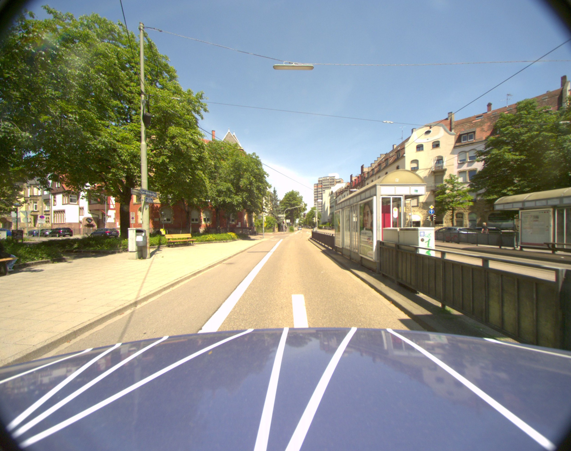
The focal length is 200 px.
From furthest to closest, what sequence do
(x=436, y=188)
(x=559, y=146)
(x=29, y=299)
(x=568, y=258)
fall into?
(x=436, y=188) > (x=559, y=146) > (x=568, y=258) > (x=29, y=299)

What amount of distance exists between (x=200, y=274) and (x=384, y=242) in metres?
5.94

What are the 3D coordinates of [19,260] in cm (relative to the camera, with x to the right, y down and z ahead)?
(-881, 108, 662)

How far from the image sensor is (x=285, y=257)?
10604 mm

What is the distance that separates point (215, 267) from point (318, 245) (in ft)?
31.3

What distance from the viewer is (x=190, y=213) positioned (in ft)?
113

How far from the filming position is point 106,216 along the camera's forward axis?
34795 mm

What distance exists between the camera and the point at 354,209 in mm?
7766

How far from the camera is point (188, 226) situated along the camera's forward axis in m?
31.4

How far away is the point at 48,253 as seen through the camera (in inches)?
297

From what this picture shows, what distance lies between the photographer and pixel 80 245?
11.5 meters

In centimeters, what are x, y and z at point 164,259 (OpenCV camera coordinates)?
(-573, 149, 936)

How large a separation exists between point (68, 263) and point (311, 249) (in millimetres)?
12368

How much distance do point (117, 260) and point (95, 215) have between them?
46.6 m

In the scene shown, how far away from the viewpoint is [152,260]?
29.9ft

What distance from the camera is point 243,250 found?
13.6m

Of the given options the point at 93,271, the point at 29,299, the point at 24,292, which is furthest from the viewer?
the point at 93,271

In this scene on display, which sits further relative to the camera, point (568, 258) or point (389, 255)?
point (568, 258)

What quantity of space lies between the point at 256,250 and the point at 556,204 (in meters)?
15.0

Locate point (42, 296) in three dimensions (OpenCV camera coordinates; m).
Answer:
(-5.43, 1.54, 4.47)

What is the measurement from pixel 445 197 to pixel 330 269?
34.1 m

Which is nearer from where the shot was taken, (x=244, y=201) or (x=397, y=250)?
(x=397, y=250)

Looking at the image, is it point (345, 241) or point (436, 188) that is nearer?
point (345, 241)
